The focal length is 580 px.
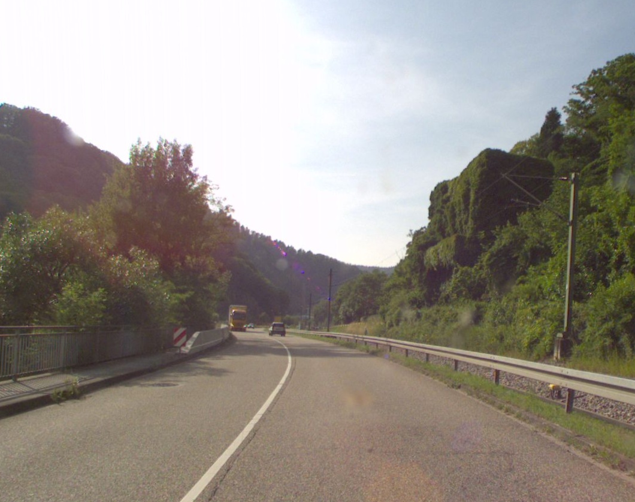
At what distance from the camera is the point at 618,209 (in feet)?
75.9

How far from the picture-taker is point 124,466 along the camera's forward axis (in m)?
6.02

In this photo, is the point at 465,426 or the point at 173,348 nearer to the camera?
the point at 465,426

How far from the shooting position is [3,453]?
685 cm

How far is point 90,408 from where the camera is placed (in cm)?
1055

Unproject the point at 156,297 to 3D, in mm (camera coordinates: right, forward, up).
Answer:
(-6460, 23689, -1918)

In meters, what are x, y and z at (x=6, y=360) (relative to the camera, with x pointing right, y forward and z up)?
(-6.70, 12.70, -2.37)

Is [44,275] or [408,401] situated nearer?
[408,401]

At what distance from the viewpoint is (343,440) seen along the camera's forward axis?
7351mm

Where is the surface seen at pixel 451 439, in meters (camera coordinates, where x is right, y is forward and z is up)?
(1.78, 7.34, -2.45)

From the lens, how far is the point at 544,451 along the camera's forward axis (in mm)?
6499

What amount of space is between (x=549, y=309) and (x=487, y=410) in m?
17.7

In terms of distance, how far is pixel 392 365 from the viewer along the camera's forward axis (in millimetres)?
20977

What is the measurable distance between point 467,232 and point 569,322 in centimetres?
2962

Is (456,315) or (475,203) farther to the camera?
(475,203)

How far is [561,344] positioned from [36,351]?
18.3 m

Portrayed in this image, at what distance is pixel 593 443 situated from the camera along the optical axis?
6373 mm

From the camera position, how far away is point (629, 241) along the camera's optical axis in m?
22.2

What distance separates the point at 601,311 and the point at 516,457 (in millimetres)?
16051

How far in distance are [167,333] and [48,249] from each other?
709 centimetres

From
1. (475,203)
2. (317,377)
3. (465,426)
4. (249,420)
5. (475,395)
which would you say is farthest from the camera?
(475,203)

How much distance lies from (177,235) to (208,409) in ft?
117

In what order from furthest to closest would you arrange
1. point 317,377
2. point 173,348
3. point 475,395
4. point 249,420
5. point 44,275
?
point 173,348
point 44,275
point 317,377
point 475,395
point 249,420
